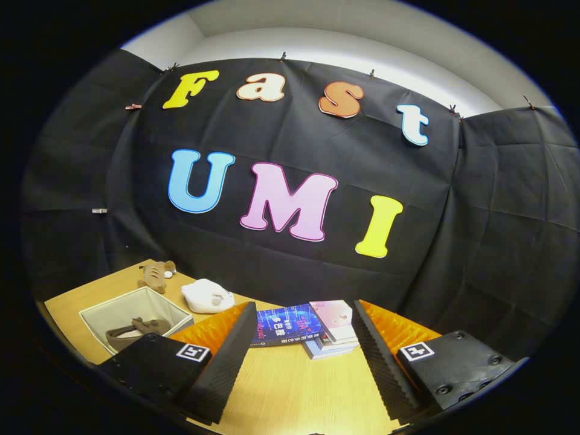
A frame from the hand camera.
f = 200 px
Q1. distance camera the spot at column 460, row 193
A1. Approx. 29 inches.

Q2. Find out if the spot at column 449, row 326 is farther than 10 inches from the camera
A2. Yes.

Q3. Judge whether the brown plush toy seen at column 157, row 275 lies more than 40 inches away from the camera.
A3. No.

